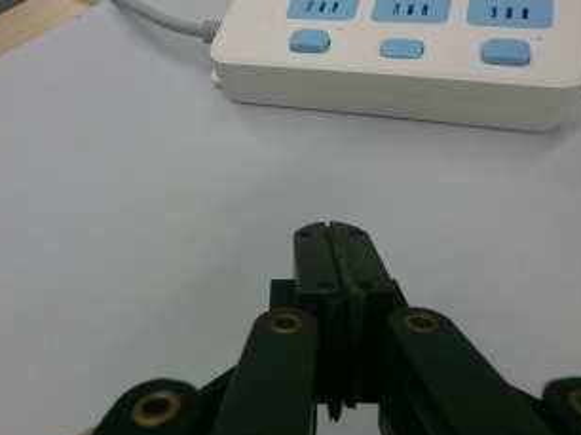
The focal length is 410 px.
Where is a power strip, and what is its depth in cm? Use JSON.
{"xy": [471, 61], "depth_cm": 17.1}
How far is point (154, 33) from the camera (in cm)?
26.4
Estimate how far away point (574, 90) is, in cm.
16.0
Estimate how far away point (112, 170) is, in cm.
21.7
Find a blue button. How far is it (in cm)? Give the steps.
Position in the image: (507, 52)
Opposite edges: (483, 52), (530, 52)
Span in the image = 530 − 483 = 47 px
Physical span ≈ 1.8 cm
Depth = focal length × physical span ÷ span in the image = 410 × 1.8 ÷ 47 = 15.7 cm
